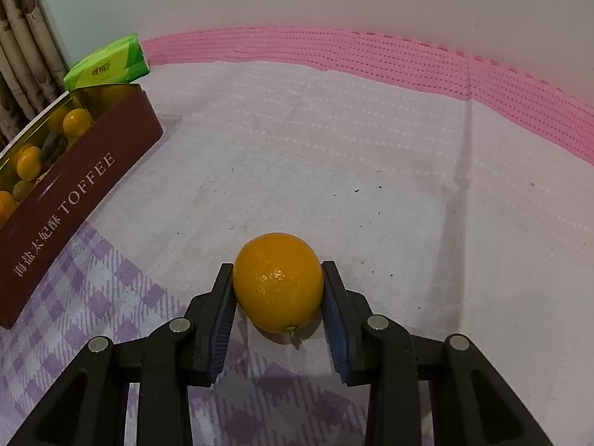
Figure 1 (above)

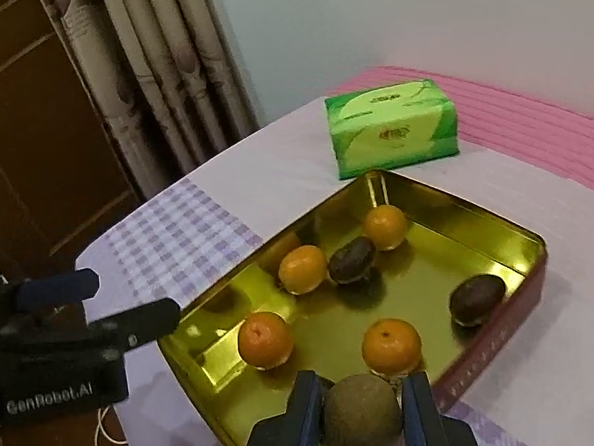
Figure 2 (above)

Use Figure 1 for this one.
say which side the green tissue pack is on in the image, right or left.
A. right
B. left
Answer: B
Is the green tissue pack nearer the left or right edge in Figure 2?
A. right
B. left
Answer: A
